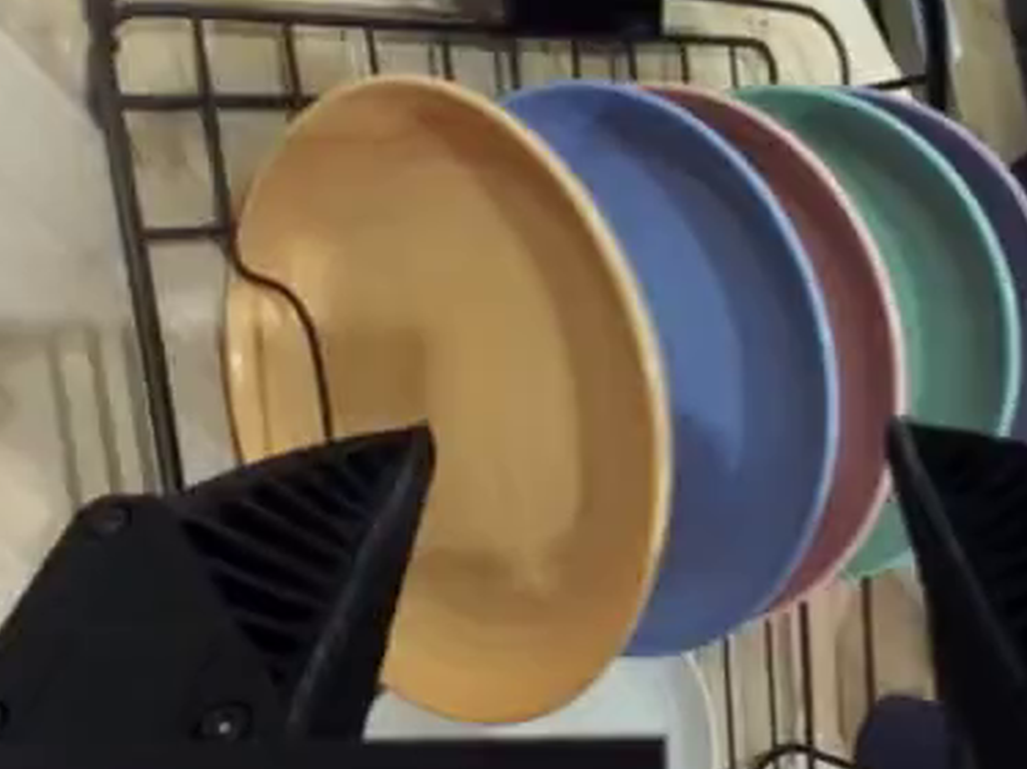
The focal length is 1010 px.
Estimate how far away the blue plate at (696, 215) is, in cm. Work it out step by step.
Real size ≈ 14.8 cm
Edges: (640, 91), (756, 614)
Size in pixels = √((756 − 640)² + (614 − 91)²) = 536 px
Distance = focal length × real size ÷ size in pixels = 1010 × 14.8 ÷ 536 = 27.9 cm
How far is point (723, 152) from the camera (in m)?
0.264
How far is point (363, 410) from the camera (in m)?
0.296
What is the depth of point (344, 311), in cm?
30.1
